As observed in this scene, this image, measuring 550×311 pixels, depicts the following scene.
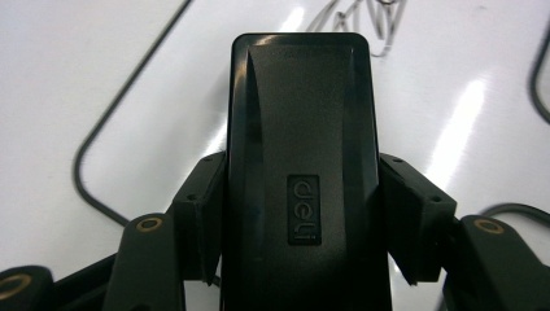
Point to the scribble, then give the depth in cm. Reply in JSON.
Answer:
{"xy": [362, 16], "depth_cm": 13.3}

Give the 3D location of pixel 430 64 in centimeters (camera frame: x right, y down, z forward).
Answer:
(7.0, -4.1, 12.6)

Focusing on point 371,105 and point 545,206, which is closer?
point 371,105

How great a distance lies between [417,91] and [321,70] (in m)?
0.060

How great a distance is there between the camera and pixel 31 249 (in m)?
0.120

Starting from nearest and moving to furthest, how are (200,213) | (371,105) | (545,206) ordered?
(200,213)
(371,105)
(545,206)

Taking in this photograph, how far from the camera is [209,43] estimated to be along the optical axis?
135mm

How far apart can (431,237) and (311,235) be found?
0.028 metres

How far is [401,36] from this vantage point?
0.425 ft

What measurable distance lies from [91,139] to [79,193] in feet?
0.082

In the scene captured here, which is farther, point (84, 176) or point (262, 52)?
point (84, 176)

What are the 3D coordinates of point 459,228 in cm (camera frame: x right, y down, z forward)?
(4.1, 1.6, 6.2)

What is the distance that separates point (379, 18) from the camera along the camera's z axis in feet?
0.434

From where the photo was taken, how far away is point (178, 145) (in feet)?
0.409

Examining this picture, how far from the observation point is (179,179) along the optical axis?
0.121 meters

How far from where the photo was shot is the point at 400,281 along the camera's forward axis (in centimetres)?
10.4

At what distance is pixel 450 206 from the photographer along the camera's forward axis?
0.205 feet

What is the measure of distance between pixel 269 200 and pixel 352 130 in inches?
1.25
